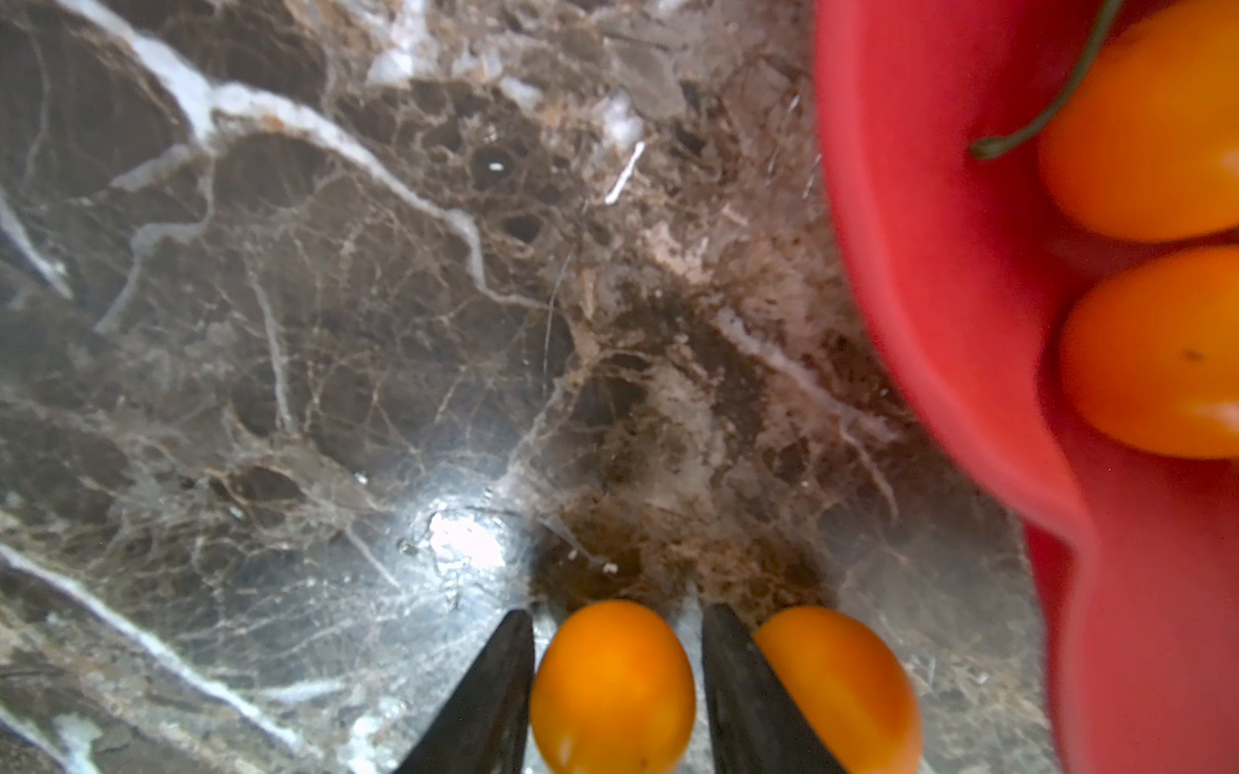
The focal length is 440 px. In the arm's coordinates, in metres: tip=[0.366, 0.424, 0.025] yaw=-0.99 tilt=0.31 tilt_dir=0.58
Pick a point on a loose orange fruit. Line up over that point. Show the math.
Loose orange fruit: pixel (613, 689)
Spot straight below the gripper: (620, 632)
Offset right in the picture ≈ -0.001 m
Offset up in the picture ≈ 0.003 m
Picture right, in the arm's axes = (cos(yaw), sin(yaw)) = (cos(-0.99), sin(-0.99)) = (0.549, -0.836)
Picture up, in the arm's axes = (-sin(yaw), cos(yaw)) = (0.836, 0.549)
Move = offset right × picture right + offset up × picture up = -0.001 × (0.549, -0.836) + 0.003 × (0.836, 0.549) = (0.002, 0.002) m
Goal = tip + move = (0.366, 0.424) + (0.002, 0.002) = (0.368, 0.426) m
Distance to move = √(0.002² + 0.002²) = 0.003 m
Lined up to begin with (within 0.02 m)? 0.003 < 0.02, so yes
